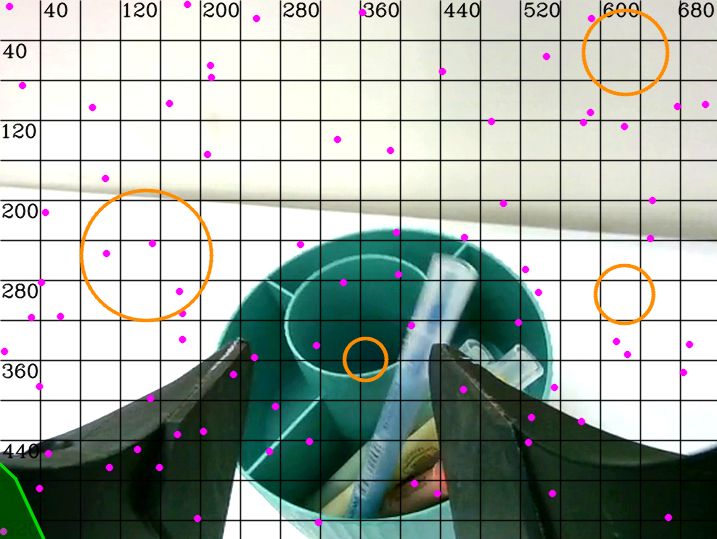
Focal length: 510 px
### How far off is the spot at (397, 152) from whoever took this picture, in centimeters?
approximately 38.3 centimetres

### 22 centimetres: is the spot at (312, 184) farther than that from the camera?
yep

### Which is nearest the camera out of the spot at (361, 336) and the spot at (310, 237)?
the spot at (361, 336)

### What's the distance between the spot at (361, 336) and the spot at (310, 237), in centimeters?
approximately 17.8 centimetres

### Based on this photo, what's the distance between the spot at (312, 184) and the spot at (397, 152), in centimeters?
approximately 8.7 centimetres

